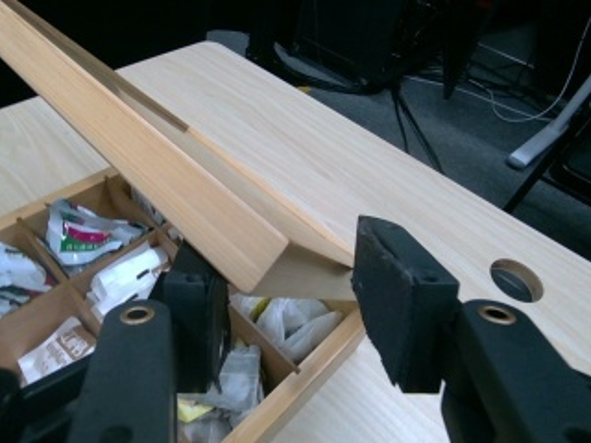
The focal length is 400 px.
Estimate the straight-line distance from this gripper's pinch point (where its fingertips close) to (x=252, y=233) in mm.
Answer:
40

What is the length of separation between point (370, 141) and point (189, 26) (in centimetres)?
112.6

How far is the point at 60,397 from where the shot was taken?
0.06 m

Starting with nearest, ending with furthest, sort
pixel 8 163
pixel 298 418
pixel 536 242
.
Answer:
1. pixel 298 418
2. pixel 8 163
3. pixel 536 242

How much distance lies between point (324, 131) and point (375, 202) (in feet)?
0.42

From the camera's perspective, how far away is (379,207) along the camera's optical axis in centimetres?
44.5

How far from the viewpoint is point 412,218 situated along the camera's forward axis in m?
0.44

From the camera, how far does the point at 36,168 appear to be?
1.305 ft

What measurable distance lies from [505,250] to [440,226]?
0.07 m

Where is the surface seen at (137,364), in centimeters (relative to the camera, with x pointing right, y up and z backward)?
(-2.2, -2.0, -5.5)

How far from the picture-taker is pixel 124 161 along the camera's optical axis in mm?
83

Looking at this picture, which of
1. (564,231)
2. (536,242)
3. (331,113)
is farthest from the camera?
(564,231)

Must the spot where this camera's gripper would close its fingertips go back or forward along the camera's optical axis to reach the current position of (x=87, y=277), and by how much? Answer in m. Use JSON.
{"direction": "forward", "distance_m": 0.138}

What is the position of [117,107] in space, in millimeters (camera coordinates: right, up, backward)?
(-40, 25, -86)

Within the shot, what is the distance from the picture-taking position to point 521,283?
1.397ft

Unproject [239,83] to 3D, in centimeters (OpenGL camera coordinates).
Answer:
(-8.1, 19.6, -56.7)

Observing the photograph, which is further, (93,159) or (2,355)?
(93,159)

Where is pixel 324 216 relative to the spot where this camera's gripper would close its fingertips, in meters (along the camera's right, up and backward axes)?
(0.031, 0.013, -0.309)

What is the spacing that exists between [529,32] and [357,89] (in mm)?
894

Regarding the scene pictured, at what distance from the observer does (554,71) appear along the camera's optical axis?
1898 mm

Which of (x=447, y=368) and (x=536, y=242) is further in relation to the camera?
(x=536, y=242)

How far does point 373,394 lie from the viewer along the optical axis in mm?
309

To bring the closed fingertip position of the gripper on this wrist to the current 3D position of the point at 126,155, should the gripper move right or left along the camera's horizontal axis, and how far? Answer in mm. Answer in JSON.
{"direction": "left", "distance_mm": 34}

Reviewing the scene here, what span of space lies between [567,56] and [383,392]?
203.8cm

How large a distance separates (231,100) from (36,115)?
0.24m

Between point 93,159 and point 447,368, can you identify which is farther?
point 93,159

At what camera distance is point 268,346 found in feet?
0.80
